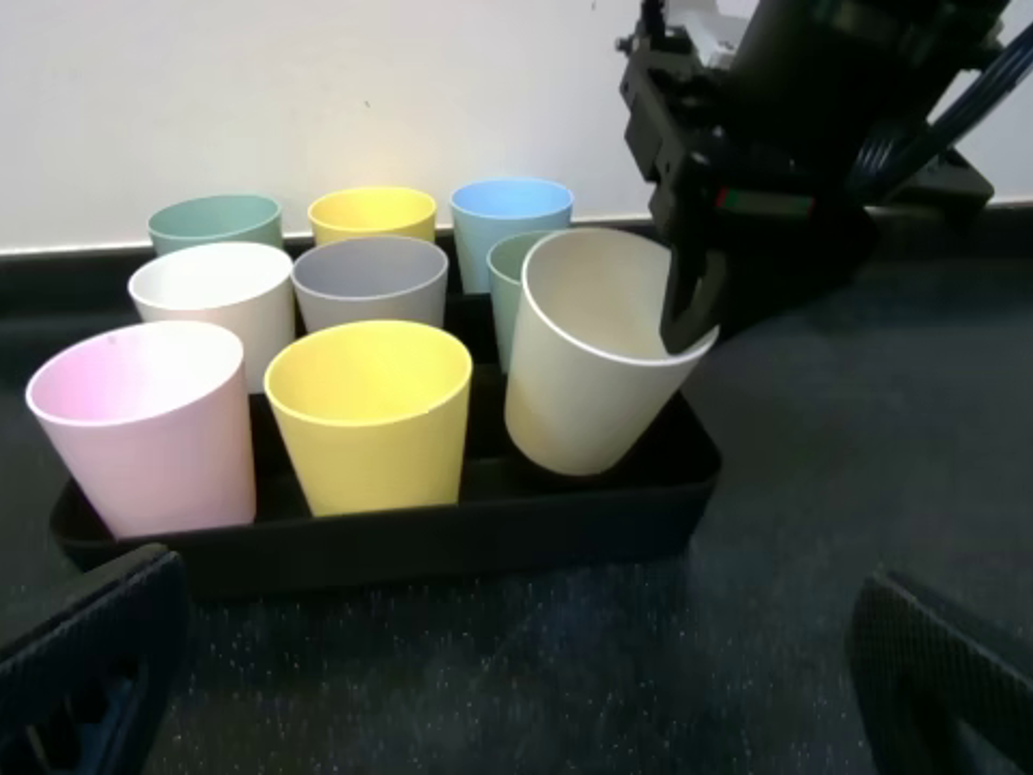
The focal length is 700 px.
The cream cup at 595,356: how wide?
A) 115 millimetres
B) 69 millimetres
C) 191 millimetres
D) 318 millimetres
B
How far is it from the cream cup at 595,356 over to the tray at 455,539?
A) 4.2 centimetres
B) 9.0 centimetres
B
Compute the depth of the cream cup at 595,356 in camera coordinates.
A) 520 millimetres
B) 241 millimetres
B
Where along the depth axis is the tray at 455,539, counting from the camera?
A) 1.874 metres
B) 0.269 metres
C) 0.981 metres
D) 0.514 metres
B
